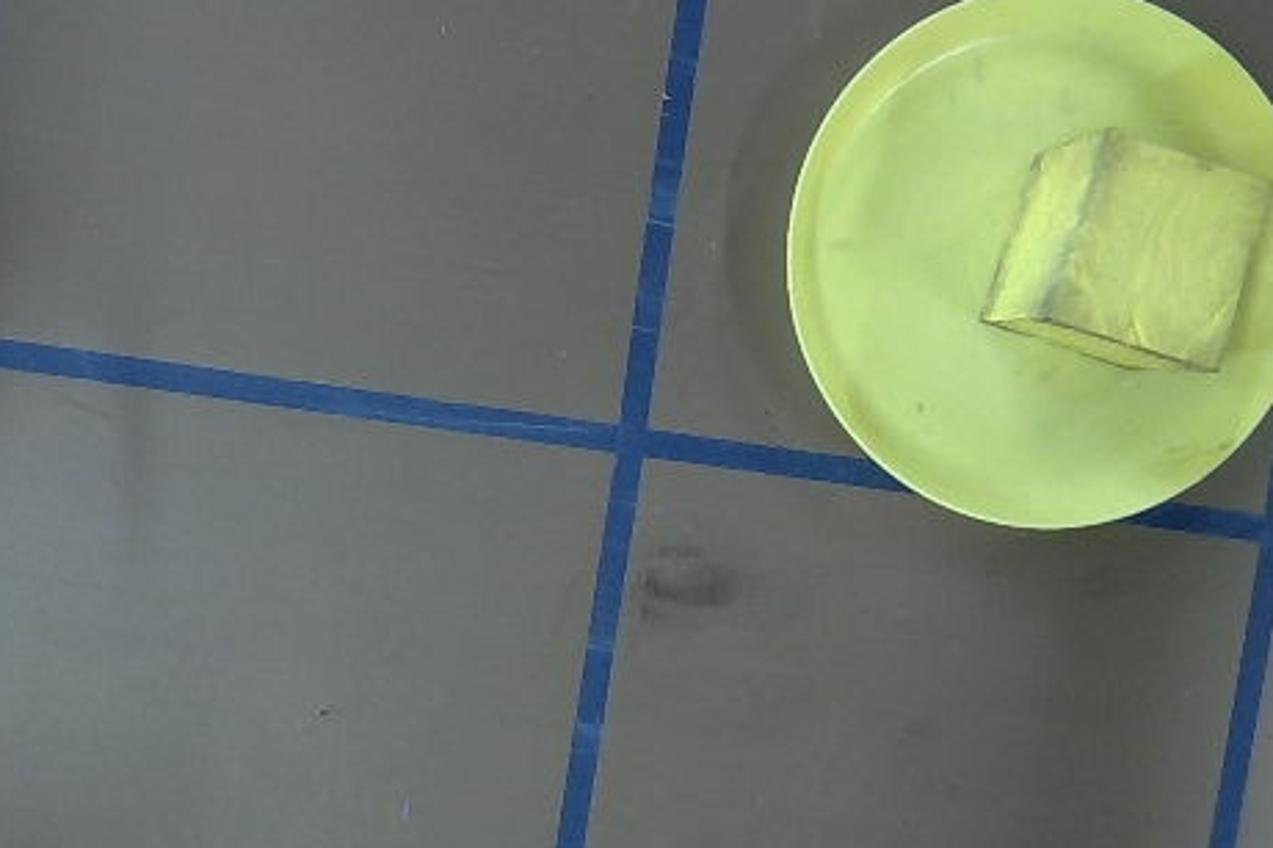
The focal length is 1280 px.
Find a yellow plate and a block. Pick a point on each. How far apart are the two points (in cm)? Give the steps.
Yellow plate: pixel (1028, 435), depth ≈ 45.3 cm
Block: pixel (1125, 258), depth ≈ 39.4 cm
Offset in the image plane ≈ 5.6 cm
Depth offset = 45.3 - 39.4 = 5.9 cm
Straight-line distance = √(offset in the image plane² + depth offset²) = √(5.6² + 5.9²) = 8.1 cm
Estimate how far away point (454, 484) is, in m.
0.45
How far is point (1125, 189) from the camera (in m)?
0.39
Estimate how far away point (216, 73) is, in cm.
43.6
